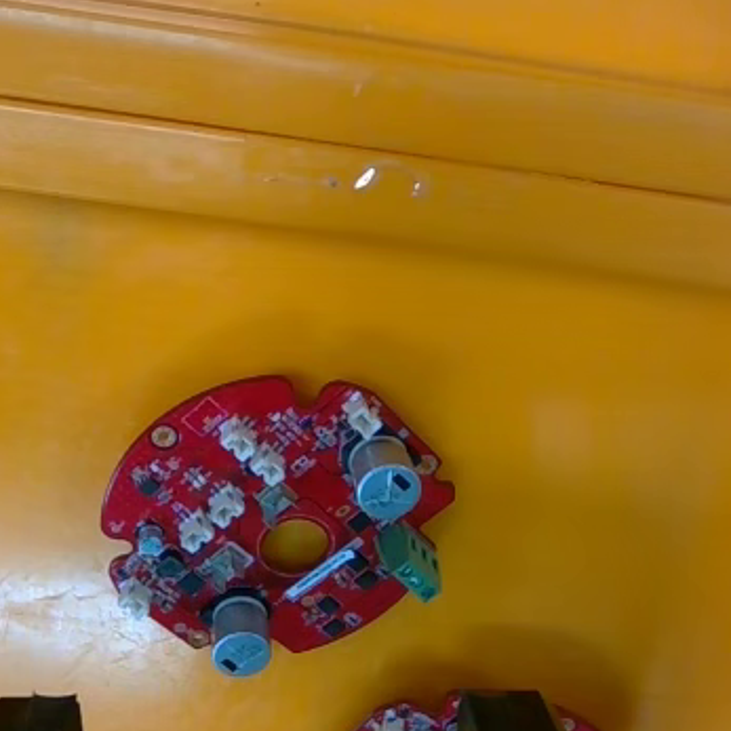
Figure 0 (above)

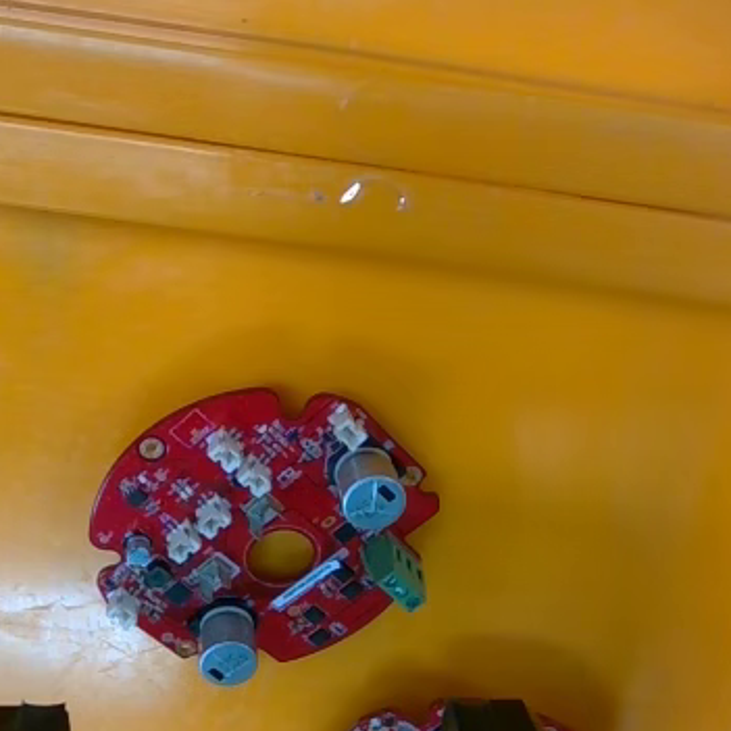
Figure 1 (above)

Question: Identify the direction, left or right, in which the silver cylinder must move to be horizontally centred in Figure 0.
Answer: Right.

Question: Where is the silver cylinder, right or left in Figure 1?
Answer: Left.

